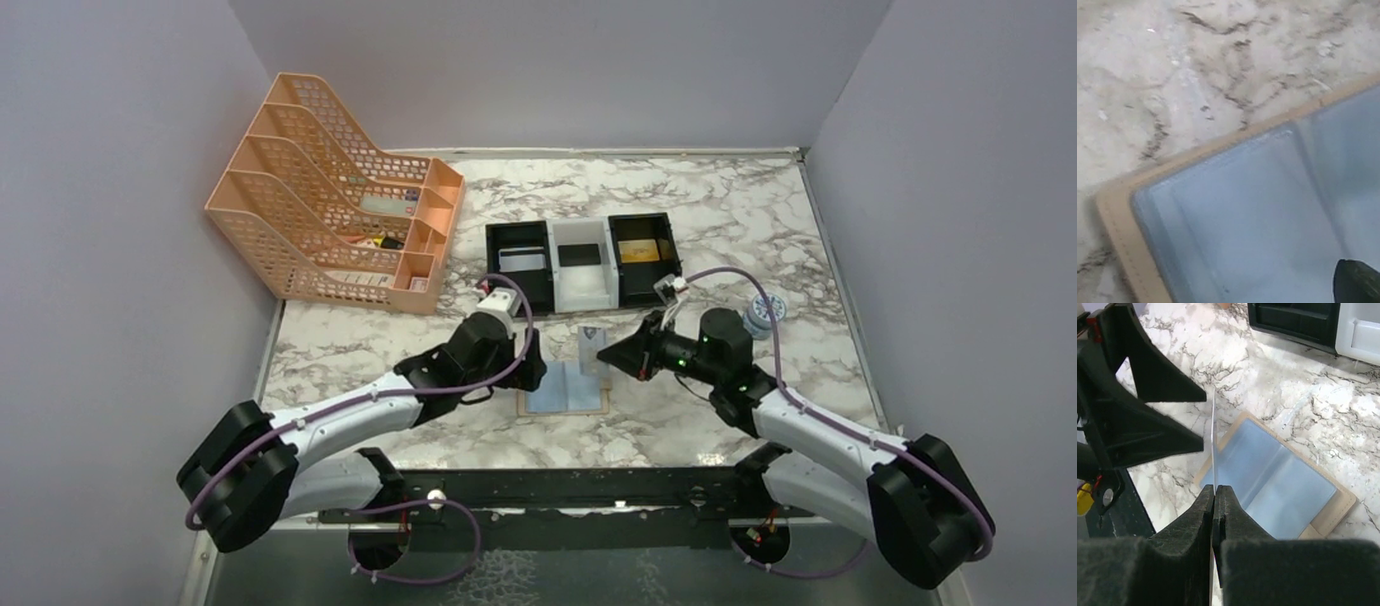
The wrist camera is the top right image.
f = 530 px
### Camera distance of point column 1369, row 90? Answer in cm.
22.6 cm.

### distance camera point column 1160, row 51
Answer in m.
0.206 m.

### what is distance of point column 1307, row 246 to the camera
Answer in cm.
22.0 cm.

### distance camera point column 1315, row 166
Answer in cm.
22.0 cm.

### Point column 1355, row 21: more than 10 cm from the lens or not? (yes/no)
Yes.

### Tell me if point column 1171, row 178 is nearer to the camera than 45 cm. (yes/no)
Yes.

